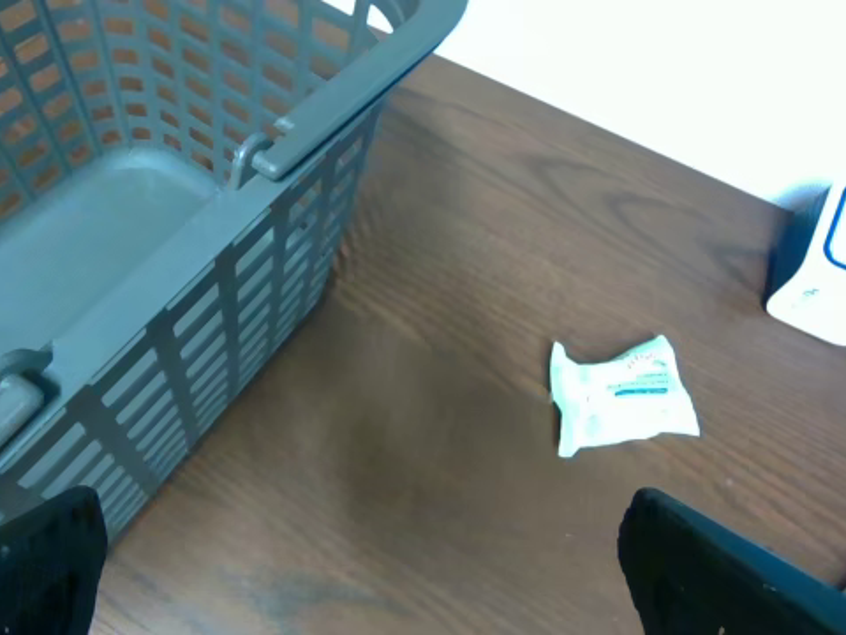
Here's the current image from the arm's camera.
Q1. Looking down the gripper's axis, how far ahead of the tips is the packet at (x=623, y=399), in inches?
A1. 11.5 in.

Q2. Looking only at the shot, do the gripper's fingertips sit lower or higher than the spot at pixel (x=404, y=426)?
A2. Lower.

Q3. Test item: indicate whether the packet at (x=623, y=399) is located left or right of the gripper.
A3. Right.

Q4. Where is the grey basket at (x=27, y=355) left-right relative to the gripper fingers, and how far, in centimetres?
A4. 8.2 cm to the left.

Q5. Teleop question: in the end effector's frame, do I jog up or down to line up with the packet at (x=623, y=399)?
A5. Down.

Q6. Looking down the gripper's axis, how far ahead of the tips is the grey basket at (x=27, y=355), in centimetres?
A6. 5.2 cm.

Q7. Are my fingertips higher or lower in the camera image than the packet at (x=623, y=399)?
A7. Lower.

